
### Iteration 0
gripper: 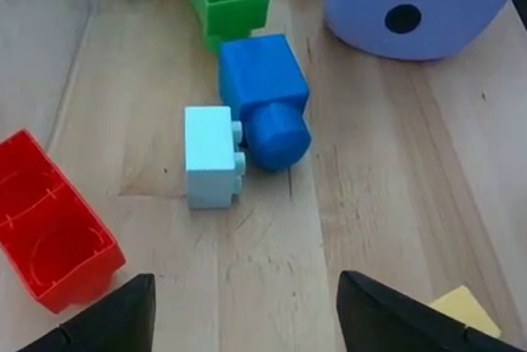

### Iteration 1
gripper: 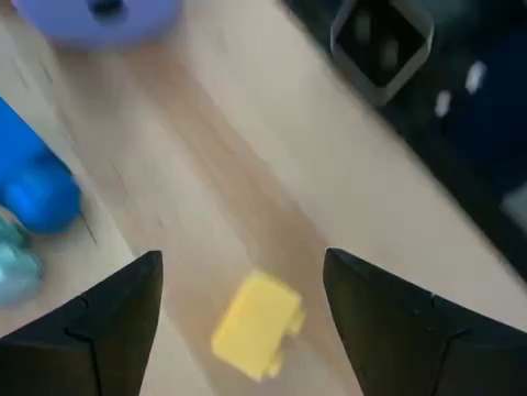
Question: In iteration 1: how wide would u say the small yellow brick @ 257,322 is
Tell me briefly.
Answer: Around 2.1 cm, I'd say.

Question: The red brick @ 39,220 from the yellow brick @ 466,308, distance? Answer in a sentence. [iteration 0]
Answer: It comes to 14.9 cm.

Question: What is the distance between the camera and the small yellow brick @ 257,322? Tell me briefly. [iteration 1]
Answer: Close to 12.0 cm.

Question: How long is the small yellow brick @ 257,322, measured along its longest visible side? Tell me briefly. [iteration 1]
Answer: About 3.2 cm.

